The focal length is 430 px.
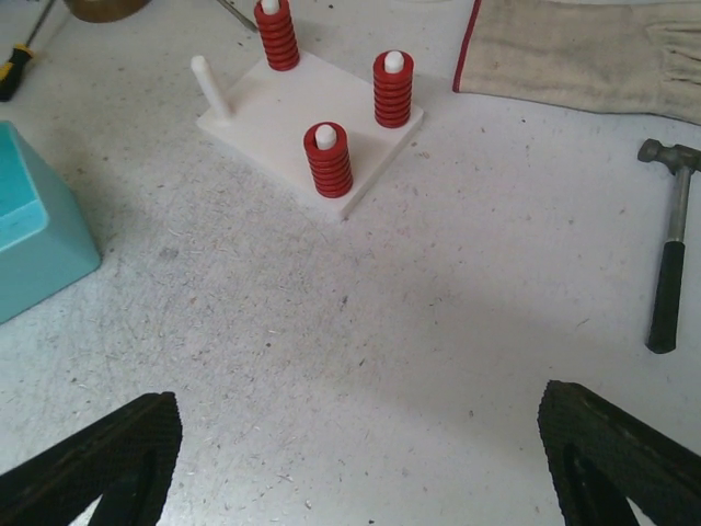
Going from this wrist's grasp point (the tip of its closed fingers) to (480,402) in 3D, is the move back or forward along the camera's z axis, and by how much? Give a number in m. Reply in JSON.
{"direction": "forward", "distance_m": 0.179}

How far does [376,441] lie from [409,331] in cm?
7.5

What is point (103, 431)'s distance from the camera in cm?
7.2

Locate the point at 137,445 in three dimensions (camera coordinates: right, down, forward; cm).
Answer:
(-3.9, 3.5, 7.9)

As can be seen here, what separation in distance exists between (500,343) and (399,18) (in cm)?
33.0

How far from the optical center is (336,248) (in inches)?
12.79

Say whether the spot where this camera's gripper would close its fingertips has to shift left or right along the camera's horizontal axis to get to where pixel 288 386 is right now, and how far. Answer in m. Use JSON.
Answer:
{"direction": "left", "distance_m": 0.040}

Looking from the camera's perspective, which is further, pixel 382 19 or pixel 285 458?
pixel 382 19

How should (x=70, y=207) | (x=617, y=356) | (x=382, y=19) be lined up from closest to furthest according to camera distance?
(x=617, y=356)
(x=70, y=207)
(x=382, y=19)

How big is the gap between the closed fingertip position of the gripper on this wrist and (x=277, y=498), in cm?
20.3

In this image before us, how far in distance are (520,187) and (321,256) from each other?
0.167 m

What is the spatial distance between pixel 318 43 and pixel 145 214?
23.2cm

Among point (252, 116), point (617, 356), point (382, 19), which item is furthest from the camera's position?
point (382, 19)

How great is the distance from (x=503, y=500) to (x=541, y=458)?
35 millimetres

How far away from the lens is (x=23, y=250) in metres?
0.267

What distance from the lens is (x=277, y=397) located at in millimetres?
283

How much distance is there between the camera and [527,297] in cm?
30.0

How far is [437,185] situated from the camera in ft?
1.119

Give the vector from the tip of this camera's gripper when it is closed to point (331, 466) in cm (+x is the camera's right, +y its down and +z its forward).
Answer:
(-1.1, 9.5, 16.9)

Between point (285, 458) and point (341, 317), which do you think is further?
point (341, 317)

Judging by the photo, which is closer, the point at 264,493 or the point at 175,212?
the point at 264,493

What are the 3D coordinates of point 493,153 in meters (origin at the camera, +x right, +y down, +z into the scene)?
(0.120, -0.088, 0.350)

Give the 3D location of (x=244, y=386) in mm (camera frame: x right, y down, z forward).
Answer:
(-69, 85, 288)

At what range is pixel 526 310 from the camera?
0.974 ft

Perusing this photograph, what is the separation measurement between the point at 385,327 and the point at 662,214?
0.228 metres

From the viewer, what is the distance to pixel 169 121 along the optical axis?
38.6 cm

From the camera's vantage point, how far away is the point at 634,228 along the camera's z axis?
31.6cm
